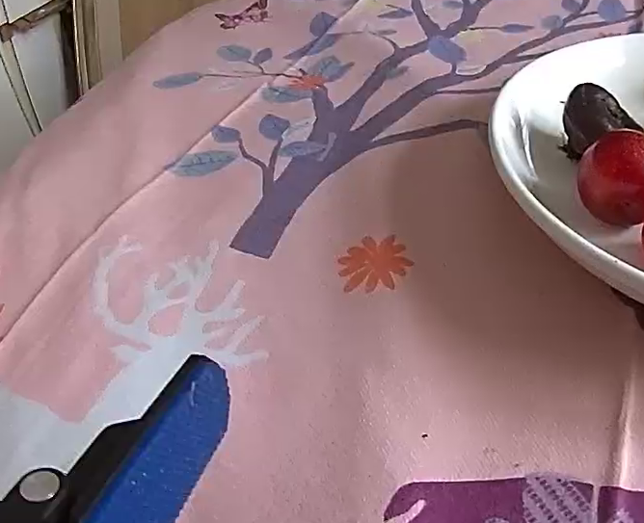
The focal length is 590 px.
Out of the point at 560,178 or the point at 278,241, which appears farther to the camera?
the point at 278,241

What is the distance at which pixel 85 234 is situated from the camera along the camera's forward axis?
299mm

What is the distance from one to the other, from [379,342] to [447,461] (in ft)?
0.184

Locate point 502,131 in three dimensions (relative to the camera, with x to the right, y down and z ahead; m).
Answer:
(0.077, -0.056, 0.241)

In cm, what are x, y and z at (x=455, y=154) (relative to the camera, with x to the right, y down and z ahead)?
(6.8, -5.5, 29.5)

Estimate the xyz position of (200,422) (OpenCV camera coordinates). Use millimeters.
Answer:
(-24, 30, 109)

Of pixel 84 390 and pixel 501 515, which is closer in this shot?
pixel 501 515

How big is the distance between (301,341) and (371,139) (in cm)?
14.5

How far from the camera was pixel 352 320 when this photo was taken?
22.7cm

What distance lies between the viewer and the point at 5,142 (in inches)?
48.24

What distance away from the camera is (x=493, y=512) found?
15.8 cm

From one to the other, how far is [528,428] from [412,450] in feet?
0.123

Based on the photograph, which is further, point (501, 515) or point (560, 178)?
point (560, 178)

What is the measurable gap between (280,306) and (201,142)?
15.9cm

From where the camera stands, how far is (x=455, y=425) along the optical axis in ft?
0.600

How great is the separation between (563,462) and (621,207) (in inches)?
4.08

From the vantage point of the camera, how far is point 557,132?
0.896 ft

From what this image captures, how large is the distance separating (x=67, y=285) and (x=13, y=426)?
0.257 ft

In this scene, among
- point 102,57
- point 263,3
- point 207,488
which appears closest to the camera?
point 207,488

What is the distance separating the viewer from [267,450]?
19.2 cm

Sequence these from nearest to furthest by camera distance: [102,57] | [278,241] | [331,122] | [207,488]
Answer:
[207,488] < [278,241] < [331,122] < [102,57]

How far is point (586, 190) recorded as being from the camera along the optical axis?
214 mm

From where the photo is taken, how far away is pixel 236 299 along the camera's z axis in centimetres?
25.0
